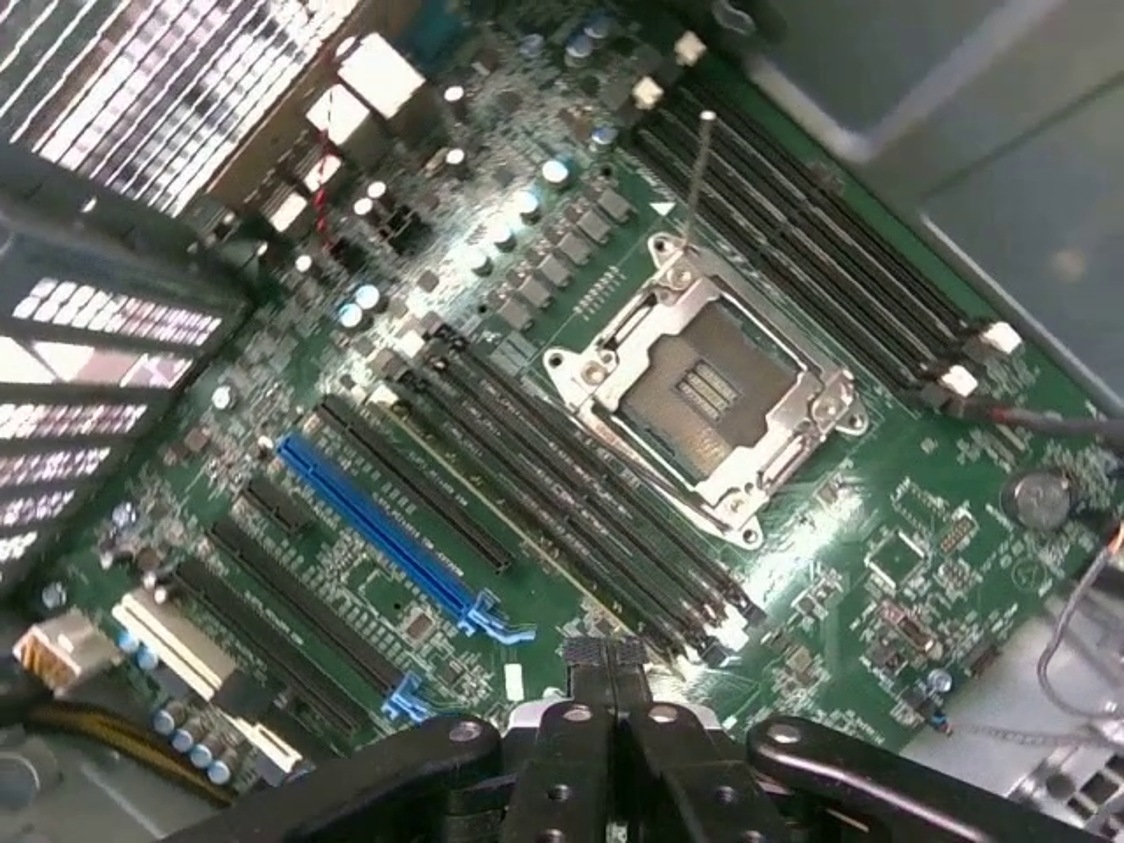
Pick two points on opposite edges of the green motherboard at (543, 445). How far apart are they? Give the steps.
True span ≈ 27.3 cm
Edge pixels: (328, 276), (910, 735)
Span in pixels = √((910 - 328)² + (735 - 276)²) = 741 px
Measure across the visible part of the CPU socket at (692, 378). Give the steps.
True span ≈ 8.4 cm
Edge pixels: (620, 312), (795, 472)
Span in pixels = √((795 - 620)² + (472 - 312)²) = 237 px
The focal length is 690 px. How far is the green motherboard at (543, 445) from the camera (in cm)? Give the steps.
Distance from the camera = focal length × true span / span in pixels = 690 × 27.3 / 741 = 25.4 cm
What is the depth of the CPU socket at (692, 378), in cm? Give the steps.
Distance from the camera = focal length × true span / span in pixels = 690 × 8.4 / 237 = 24.5 cm
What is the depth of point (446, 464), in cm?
25.2
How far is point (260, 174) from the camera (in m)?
0.230
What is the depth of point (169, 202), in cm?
21.0
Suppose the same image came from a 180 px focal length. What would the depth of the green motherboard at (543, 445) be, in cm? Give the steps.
Distance from the camera = focal length × true span / span in pixels = 180 × 27.3 / 741 = 6.6 cm
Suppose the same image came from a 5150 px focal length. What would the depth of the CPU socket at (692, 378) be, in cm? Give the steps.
Distance from the camera = focal length × true span / span in pixels = 5150 × 8.4 / 237 = 182.5 cm
